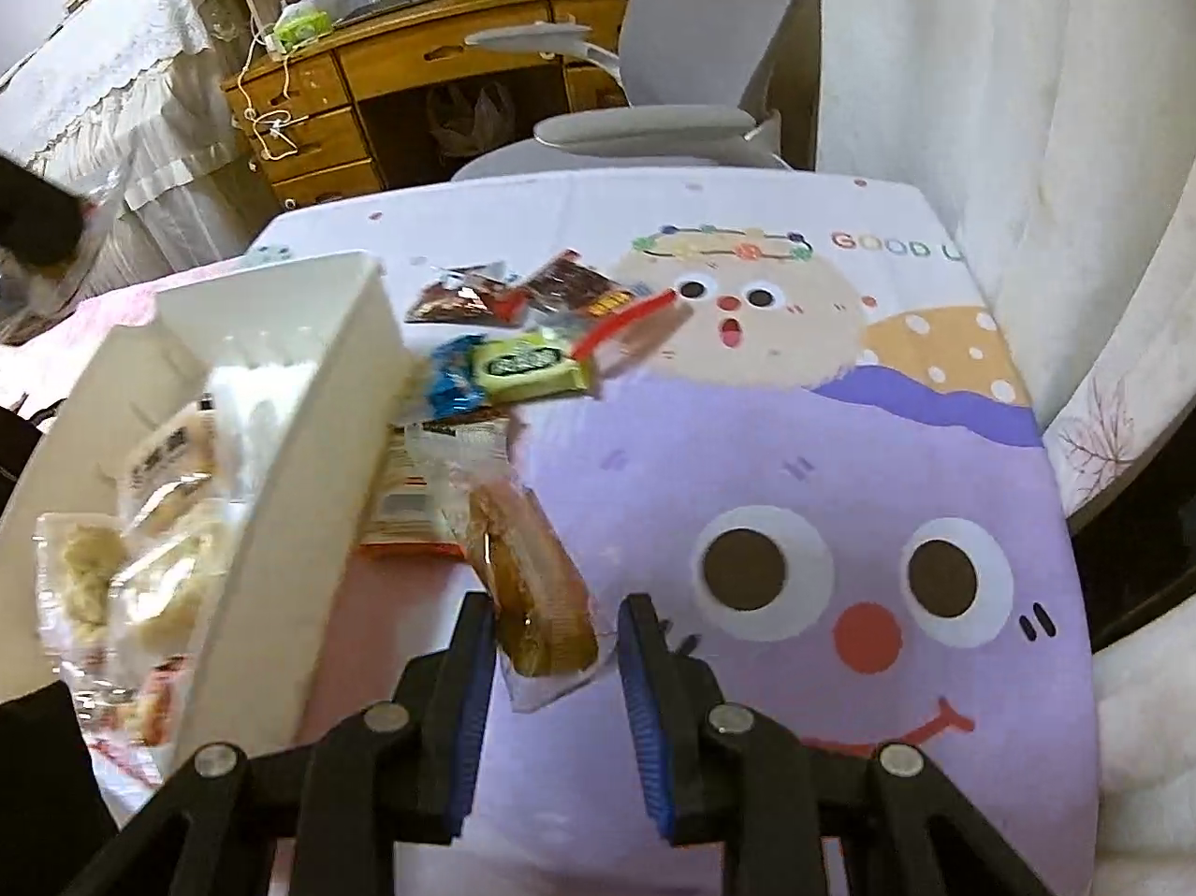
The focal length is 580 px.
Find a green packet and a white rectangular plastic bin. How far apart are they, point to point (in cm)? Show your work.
Green packet: at (519, 368), depth ≈ 31.9 cm
White rectangular plastic bin: at (73, 481), depth ≈ 30.3 cm
Difference across the image ≈ 33.2 cm
Depth difference = 31.9 - 30.3 = 1.6 cm
Total distance = √(difference across the image² + depth difference²) = √(33.2² + 1.6²) = 33.2 cm
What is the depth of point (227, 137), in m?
1.19
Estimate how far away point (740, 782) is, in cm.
6.5
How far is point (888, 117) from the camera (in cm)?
40.0
